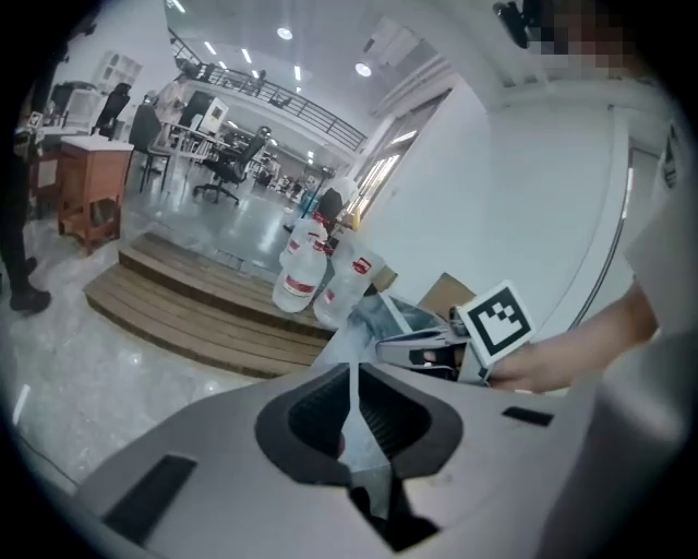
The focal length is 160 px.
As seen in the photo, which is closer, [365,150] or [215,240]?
[215,240]

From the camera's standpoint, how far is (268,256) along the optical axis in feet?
4.754

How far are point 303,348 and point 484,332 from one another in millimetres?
1125

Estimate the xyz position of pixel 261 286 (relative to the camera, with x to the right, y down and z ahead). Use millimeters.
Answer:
(-683, 62, 1183)

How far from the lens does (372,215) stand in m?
2.227

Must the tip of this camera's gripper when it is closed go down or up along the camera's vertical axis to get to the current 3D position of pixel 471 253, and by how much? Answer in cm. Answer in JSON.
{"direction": "up", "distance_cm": 20.2}

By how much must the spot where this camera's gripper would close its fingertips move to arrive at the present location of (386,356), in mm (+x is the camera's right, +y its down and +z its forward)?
(40, 48, 91)

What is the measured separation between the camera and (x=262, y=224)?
2045mm

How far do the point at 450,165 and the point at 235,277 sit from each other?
2091 millimetres

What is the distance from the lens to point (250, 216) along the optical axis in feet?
6.659

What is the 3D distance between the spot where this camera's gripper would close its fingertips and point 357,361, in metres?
0.472

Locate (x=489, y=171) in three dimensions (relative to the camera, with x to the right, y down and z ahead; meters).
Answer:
(1.011, -0.776, 0.859)

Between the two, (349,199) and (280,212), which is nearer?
(349,199)

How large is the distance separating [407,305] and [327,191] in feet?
6.687

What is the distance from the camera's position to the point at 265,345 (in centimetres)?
91.7

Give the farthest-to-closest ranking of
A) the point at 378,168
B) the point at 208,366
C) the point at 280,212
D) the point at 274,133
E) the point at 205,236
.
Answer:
the point at 274,133
the point at 378,168
the point at 280,212
the point at 205,236
the point at 208,366

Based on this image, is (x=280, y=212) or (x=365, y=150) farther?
(x=365, y=150)

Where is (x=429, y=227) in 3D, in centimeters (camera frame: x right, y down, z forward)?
(64.3, -41.5, 123.4)

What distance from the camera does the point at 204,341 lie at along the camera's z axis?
27.19 inches

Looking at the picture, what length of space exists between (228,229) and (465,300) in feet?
6.724

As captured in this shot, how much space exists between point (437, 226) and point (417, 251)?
0.839ft

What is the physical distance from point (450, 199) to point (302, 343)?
157.9cm

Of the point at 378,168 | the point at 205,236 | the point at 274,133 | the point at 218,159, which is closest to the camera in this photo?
the point at 205,236

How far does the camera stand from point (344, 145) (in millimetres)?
5203

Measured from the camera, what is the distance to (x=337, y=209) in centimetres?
219.7

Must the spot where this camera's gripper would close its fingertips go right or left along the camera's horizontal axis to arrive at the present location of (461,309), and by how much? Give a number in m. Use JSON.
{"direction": "right", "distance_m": 0.108}

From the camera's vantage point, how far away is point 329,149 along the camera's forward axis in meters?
5.151
